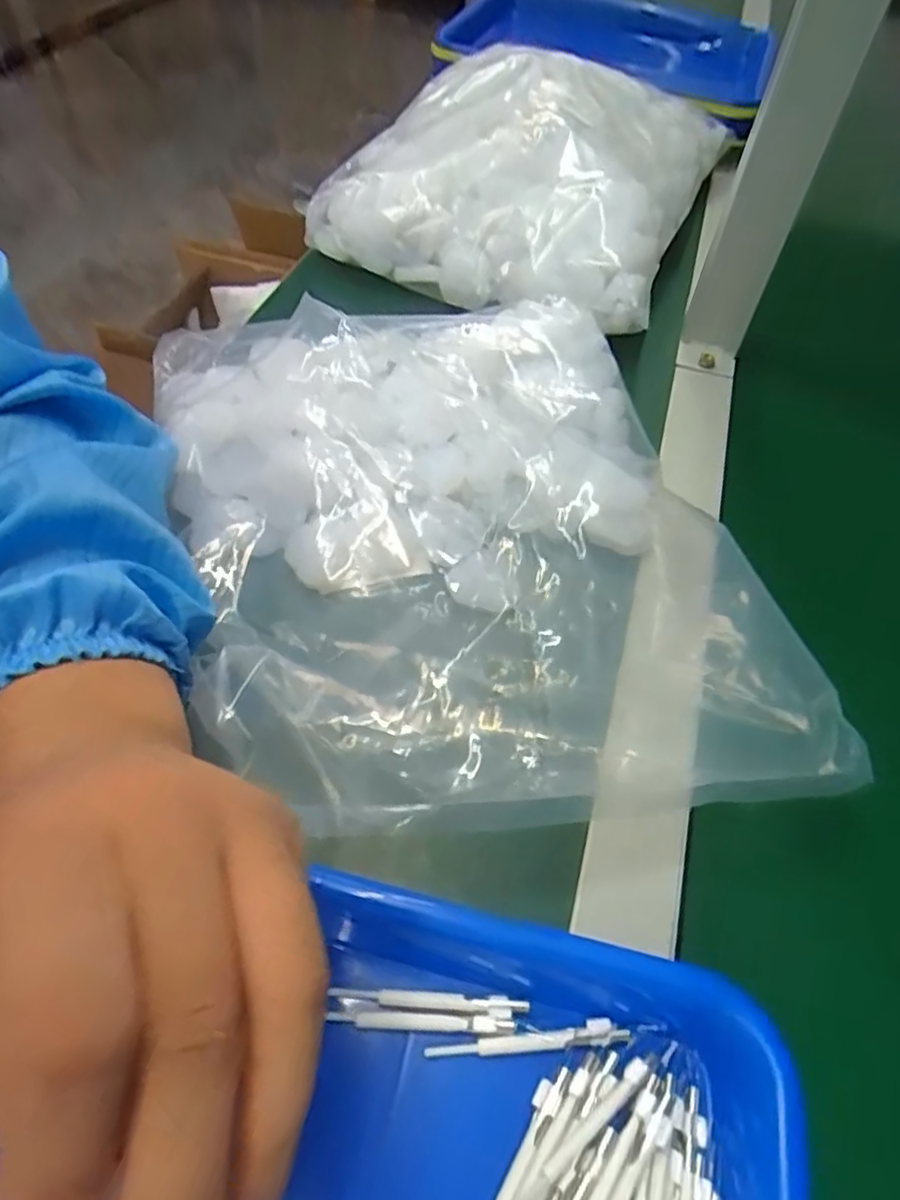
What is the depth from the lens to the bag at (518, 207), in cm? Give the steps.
Opposite edges: (313, 193), (648, 325)
Actual size across the view ~ 28.3 cm
Size in pixels = sqrt((648 - 313)**2 + (325 - 193)**2) = 360 px
Focal length ~ 690 px
Depth = focal length * actual size / size in pixels = 690 * 28.3 / 360 = 54.2 cm
